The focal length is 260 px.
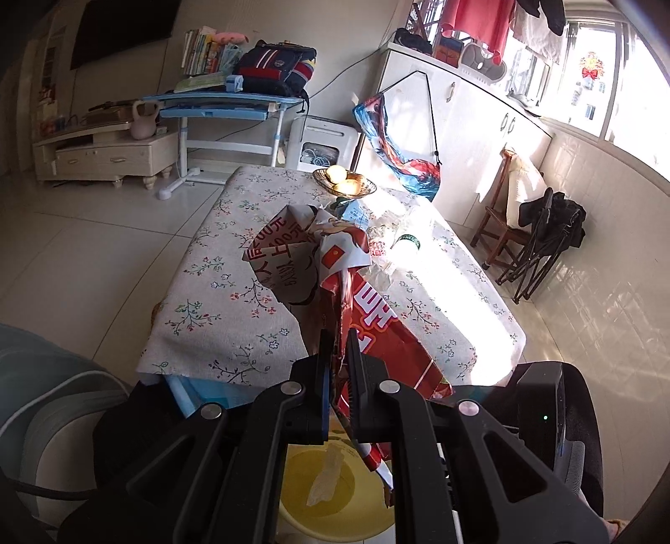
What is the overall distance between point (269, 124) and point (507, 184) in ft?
4.87

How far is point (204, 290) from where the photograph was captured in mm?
258

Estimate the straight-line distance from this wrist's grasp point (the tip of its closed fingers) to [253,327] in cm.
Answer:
13.5

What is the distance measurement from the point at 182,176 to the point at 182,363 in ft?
4.92

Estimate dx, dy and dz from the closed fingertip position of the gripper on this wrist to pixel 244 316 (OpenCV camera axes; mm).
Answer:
(-89, 10, 116)

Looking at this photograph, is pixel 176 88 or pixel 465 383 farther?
pixel 176 88

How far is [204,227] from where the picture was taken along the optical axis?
0.34 metres

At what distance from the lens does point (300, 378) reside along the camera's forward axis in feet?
0.27

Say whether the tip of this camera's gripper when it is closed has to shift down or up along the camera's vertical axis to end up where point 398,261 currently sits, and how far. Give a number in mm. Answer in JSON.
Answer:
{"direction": "up", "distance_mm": 49}

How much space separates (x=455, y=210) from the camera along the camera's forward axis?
1464 mm

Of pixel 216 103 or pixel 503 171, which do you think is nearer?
pixel 216 103

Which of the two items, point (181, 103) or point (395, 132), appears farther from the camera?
point (395, 132)

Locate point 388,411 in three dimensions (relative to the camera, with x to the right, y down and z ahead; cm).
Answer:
(1.7, 4.3, 6.9)

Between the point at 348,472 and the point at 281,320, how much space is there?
1.477 feet

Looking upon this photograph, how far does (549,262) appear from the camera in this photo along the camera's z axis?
1041 mm

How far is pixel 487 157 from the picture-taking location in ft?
4.01

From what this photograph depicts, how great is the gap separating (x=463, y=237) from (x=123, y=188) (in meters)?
2.23

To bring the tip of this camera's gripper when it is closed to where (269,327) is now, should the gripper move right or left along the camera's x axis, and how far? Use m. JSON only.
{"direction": "left", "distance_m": 0.063}

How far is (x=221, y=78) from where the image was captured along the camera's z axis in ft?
2.94

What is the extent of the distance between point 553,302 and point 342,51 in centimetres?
186.5

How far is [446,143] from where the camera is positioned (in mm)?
1191

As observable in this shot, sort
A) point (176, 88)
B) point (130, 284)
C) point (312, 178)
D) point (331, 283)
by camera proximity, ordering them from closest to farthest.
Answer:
point (331, 283) → point (312, 178) → point (130, 284) → point (176, 88)

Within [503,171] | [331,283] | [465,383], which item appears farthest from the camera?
[503,171]

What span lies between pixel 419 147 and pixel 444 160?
170 millimetres

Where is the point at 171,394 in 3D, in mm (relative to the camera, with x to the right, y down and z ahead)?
(-173, 131, 213)

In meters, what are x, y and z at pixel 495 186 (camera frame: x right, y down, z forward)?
(1.006, -0.534, 1.316)

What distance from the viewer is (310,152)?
1270mm
